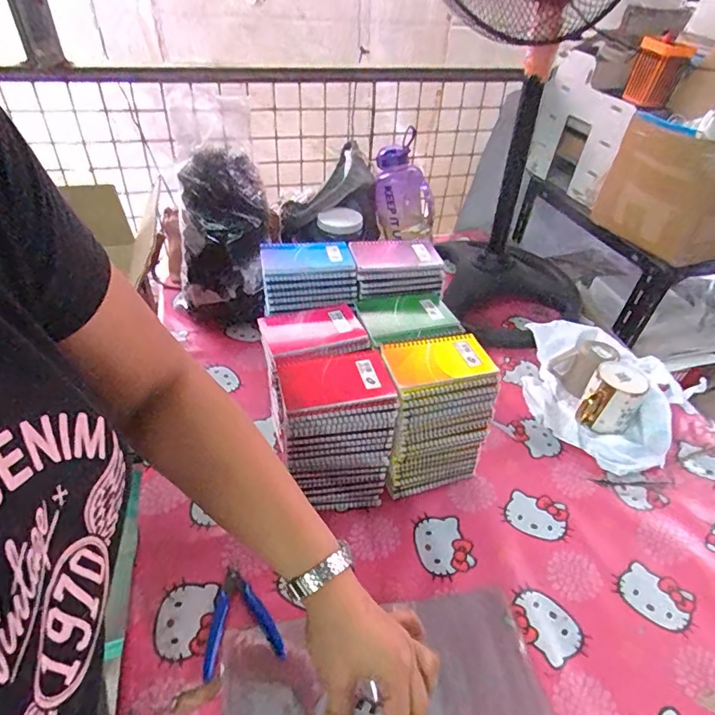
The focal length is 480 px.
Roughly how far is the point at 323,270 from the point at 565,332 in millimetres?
508

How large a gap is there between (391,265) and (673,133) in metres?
0.53

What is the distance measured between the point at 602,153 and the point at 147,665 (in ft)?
3.84

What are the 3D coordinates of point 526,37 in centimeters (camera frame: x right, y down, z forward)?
(26.4, -50.1, 75.2)

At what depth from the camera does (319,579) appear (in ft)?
1.23

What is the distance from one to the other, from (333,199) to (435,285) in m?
0.41

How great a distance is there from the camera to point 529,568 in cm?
60.7

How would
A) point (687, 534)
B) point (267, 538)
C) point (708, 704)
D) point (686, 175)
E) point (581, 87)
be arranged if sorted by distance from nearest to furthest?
point (267, 538) → point (708, 704) → point (687, 534) → point (686, 175) → point (581, 87)

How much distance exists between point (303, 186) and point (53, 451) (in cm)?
97.4

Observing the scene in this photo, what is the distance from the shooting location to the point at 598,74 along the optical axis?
3.540 ft

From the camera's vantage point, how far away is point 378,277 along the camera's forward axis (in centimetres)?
69.9

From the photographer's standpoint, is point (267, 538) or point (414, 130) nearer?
point (267, 538)

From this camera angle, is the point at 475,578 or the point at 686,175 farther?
the point at 686,175

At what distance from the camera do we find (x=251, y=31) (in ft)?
5.32

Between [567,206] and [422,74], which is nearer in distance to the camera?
[422,74]

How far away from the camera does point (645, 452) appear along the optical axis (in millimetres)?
746

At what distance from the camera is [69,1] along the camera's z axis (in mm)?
1400

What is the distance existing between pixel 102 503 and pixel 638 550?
649 millimetres

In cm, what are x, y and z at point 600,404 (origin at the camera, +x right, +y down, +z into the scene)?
(38.5, 7.5, 75.9)

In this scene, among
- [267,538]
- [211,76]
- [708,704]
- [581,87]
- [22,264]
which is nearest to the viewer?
[22,264]

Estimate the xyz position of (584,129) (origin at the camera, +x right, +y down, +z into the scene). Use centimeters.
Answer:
(49.7, -50.0, 105.5)

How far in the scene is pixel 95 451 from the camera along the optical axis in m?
0.28

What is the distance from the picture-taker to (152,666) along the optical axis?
497 millimetres
